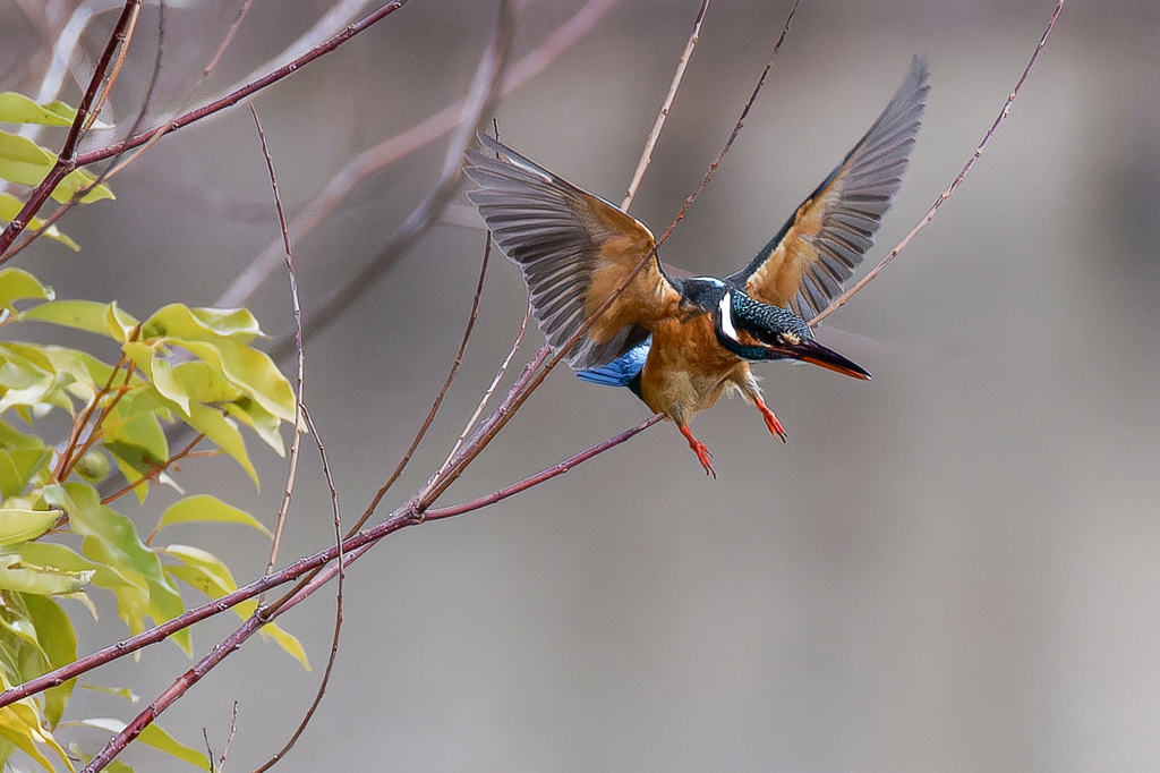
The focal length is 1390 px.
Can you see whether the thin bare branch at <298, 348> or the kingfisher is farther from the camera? The kingfisher.
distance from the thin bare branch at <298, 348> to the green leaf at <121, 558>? 9.7 centimetres.
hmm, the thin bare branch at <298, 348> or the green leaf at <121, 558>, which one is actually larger The thin bare branch.
